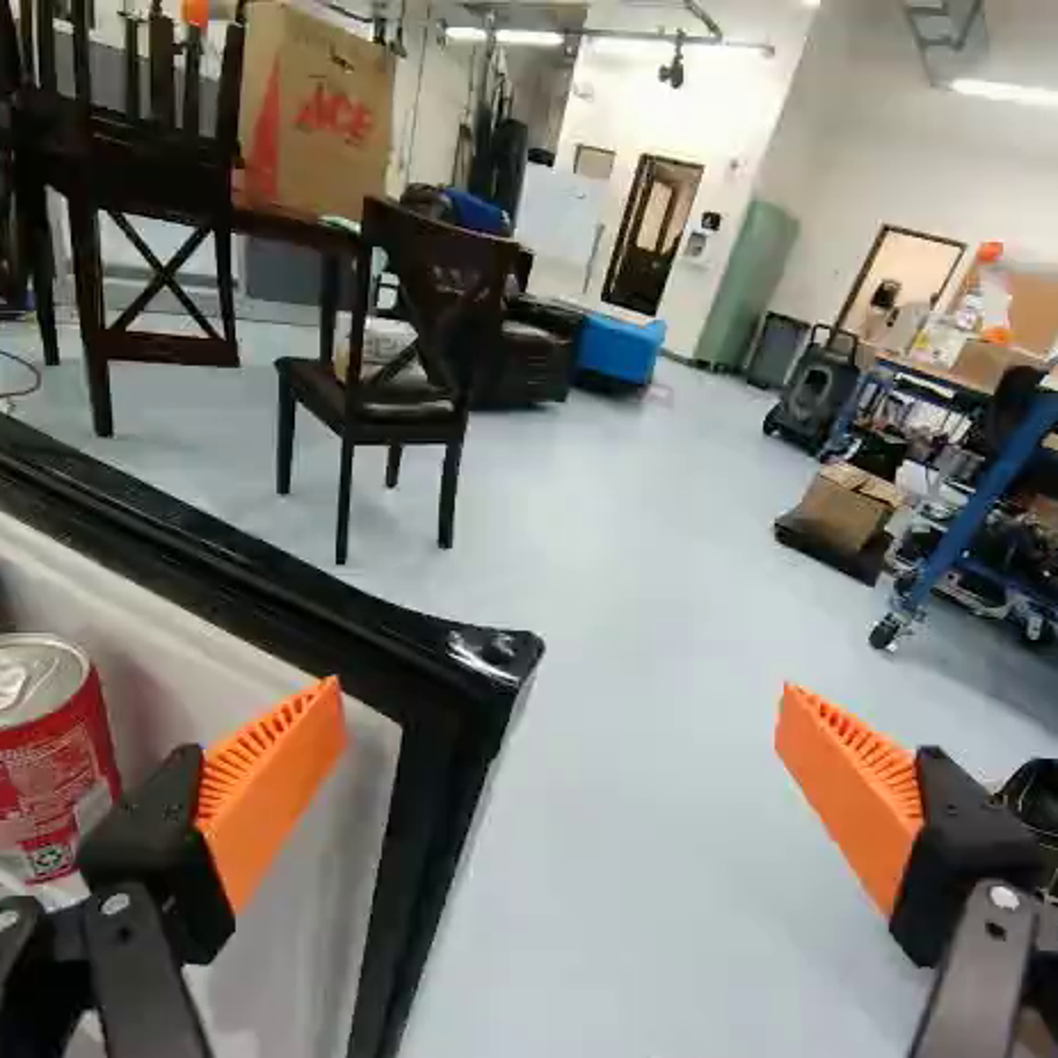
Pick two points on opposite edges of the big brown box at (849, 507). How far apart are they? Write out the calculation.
Actual span ≈ 37.6 cm
Edges: (811, 484), (881, 527)
Apparent span = sqrt((881 - 811)^2 + (527 - 484)^2) = 82 px
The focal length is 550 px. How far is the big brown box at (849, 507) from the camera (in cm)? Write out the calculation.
Distance = focal length * actual span / apparent span = 550 * 37.6 / 82 = 252.2 cm
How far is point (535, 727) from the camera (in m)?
1.231
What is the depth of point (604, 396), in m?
4.160
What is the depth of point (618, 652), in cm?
155.3
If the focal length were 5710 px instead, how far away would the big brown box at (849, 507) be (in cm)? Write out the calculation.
Distance = focal length * actual span / apparent span = 5710 * 37.6 / 82 = 2618.2 cm
